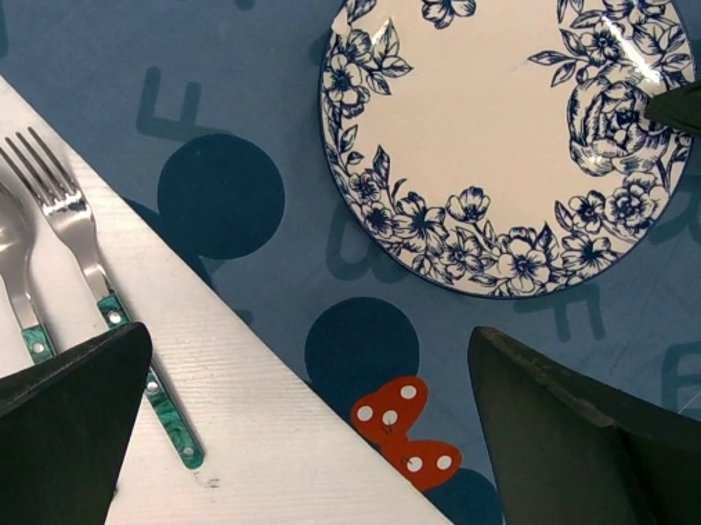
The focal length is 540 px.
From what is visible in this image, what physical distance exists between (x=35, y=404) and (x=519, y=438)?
92 millimetres

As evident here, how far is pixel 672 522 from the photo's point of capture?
6.3cm

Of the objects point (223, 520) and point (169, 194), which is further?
point (223, 520)

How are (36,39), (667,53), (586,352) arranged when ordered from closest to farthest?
(36,39) → (667,53) → (586,352)

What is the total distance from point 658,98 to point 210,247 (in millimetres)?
264

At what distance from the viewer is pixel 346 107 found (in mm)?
300

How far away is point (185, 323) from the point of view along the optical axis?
1.030 ft

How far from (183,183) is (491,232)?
0.18 m

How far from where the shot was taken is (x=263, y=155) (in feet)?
1.01

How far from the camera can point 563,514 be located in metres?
0.09

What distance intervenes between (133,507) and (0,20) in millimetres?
290

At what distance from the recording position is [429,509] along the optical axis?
346mm

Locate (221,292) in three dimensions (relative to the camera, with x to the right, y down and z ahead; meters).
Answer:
(-0.075, 0.017, 0.314)

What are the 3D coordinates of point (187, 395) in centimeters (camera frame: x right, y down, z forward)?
(-9.8, 8.0, 31.9)

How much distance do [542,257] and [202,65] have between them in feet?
0.74

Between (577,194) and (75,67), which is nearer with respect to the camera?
(75,67)

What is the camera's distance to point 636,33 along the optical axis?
31.4cm

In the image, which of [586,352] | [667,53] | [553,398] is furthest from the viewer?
[586,352]

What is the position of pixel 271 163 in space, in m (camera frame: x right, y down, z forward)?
(-0.045, -0.057, 0.310)

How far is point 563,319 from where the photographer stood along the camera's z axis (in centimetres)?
34.2

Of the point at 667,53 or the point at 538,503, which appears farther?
the point at 667,53

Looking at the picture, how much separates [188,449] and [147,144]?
18.0 centimetres

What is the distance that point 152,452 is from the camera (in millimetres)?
320
